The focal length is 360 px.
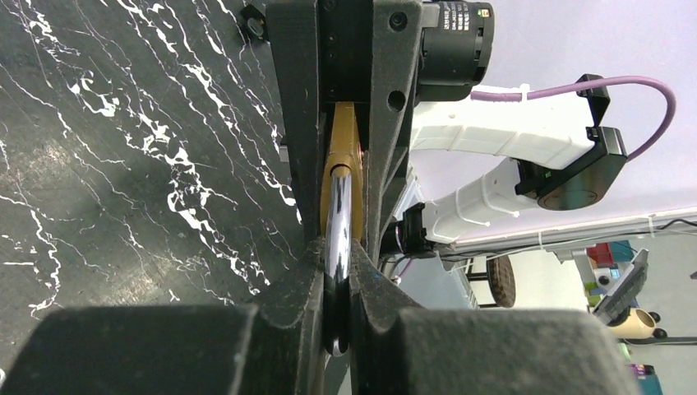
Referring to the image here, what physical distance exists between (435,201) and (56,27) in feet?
1.706

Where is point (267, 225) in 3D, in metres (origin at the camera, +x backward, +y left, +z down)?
(-0.483, 0.101, 0.034)

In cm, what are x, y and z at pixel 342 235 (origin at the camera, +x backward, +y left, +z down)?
(-12.1, 0.0, 1.2)

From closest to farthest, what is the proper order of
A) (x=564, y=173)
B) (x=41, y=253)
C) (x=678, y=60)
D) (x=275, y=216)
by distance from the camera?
1. (x=41, y=253)
2. (x=564, y=173)
3. (x=275, y=216)
4. (x=678, y=60)

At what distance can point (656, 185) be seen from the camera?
0.707 m

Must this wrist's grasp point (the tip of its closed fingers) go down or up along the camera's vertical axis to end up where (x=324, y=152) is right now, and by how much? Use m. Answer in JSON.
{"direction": "up", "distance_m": 0.040}

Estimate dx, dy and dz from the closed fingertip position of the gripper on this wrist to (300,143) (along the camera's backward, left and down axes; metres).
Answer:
(-0.013, 0.017, -0.044)

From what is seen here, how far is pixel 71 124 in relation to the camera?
31.6 centimetres

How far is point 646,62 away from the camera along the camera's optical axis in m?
0.605

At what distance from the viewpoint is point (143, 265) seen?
342 millimetres

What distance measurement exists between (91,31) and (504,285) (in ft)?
6.291

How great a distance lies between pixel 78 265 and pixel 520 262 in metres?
2.910

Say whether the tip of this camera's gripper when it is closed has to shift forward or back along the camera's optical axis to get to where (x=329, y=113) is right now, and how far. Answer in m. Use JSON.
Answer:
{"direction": "forward", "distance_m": 0.026}

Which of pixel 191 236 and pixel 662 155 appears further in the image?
pixel 662 155

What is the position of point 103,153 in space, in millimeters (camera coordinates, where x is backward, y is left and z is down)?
(-333, 225, -45)

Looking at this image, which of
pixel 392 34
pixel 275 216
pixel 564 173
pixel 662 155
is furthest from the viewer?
pixel 662 155

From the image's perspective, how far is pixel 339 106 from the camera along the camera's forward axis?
168mm

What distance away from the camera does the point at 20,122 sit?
0.942ft

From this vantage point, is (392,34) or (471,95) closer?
(392,34)

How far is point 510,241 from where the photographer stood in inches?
34.29

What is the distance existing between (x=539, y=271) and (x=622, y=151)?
265.8 centimetres

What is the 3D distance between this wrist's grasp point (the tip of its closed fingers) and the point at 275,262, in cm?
34.9

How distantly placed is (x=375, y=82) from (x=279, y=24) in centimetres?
4.8

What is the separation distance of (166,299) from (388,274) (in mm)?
453

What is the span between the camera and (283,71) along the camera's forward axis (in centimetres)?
15.8

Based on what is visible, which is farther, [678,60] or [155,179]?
[678,60]

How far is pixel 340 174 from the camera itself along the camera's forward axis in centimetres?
13.6
